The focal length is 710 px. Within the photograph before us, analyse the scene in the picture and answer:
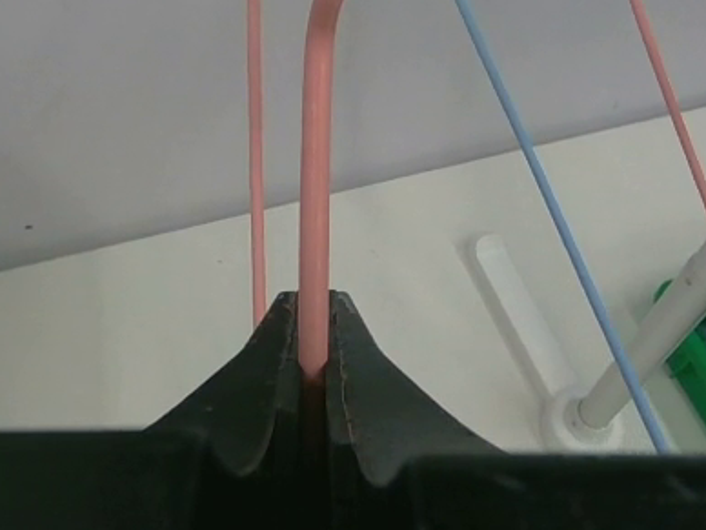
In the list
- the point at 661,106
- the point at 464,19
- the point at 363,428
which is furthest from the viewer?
the point at 661,106

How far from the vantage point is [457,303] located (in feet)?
2.119

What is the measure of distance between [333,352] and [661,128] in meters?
0.767

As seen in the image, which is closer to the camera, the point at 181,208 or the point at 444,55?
the point at 444,55

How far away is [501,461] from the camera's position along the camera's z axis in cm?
3.4

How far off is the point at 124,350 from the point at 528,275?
0.367 metres

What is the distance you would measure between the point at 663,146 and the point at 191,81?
1.667 feet

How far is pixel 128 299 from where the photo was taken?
62.5cm

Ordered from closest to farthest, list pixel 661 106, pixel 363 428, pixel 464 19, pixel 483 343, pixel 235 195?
1. pixel 363 428
2. pixel 464 19
3. pixel 483 343
4. pixel 235 195
5. pixel 661 106

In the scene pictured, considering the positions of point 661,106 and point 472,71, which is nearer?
point 472,71

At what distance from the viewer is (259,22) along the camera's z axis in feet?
1.618

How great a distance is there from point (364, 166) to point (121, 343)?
0.934 feet

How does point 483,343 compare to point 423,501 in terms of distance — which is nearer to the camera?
point 423,501

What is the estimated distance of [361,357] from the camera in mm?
108

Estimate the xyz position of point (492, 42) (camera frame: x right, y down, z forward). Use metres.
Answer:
(0.120, -0.192, 0.611)

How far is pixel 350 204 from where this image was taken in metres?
0.696

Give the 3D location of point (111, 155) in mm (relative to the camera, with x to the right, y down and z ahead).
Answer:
(-201, -91, 576)

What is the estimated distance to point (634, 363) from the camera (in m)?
0.455

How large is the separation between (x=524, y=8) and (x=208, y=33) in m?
0.270

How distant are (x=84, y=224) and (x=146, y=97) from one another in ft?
0.527

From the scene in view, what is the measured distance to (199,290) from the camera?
635 mm

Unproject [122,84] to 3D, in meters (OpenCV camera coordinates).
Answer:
(-0.173, -0.136, 0.518)

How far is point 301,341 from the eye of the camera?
0.114m
